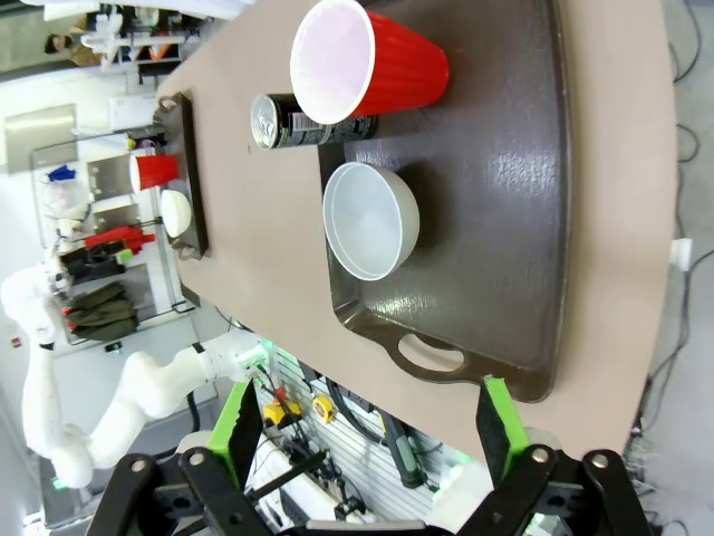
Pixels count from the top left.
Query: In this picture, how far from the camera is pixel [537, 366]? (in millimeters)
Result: 330 mm
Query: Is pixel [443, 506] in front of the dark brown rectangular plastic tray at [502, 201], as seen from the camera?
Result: nope
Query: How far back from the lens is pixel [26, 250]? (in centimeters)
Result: 302.9 cm
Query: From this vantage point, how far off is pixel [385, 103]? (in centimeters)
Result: 29.4 cm
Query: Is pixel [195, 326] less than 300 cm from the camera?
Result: nope
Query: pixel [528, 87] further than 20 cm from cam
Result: yep
